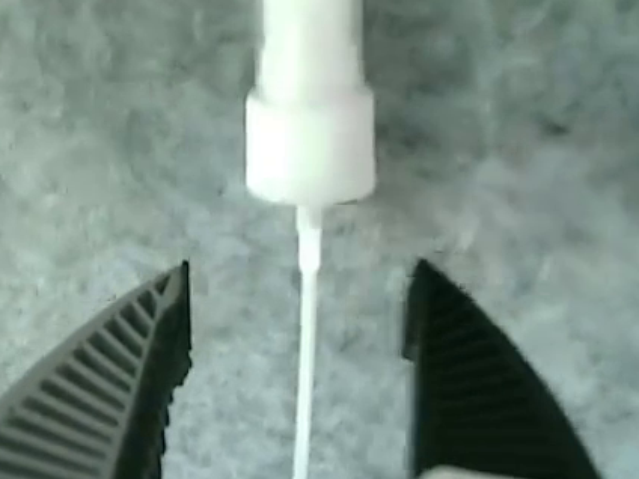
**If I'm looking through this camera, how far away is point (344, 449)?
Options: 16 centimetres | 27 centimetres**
16 centimetres

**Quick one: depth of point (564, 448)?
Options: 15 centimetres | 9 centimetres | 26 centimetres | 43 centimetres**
9 centimetres

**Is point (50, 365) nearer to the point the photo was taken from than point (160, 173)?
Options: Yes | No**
Yes

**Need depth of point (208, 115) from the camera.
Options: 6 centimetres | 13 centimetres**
13 centimetres

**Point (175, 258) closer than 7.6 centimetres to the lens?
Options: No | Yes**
No

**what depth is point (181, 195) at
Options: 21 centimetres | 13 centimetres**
13 centimetres

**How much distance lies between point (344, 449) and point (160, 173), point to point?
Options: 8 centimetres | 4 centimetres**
8 centimetres

